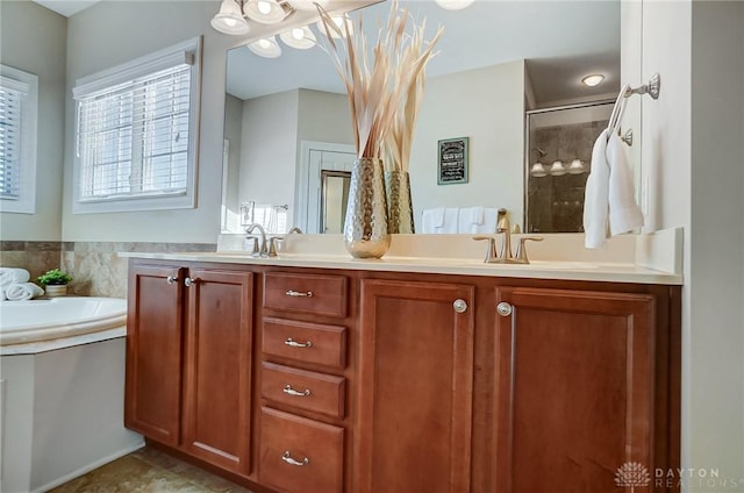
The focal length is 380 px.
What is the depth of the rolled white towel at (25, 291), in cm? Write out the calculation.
Edges: (3, 293), (43, 290)
Actual size ≈ 27.5 cm
Size in the image = √((43 − 3)² + (293 − 290)²) = 40 px
Depth = focal length × actual size / size in the image = 380 × 27.5 / 40 = 261.2 cm
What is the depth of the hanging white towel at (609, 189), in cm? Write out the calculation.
Edges: (606, 129), (614, 236)
Actual size ≈ 29.6 cm
Size in the image = √((614 − 606)² + (236 − 129)²) = 107 px
Depth = focal length × actual size / size in the image = 380 × 29.6 / 107 = 105.1 cm
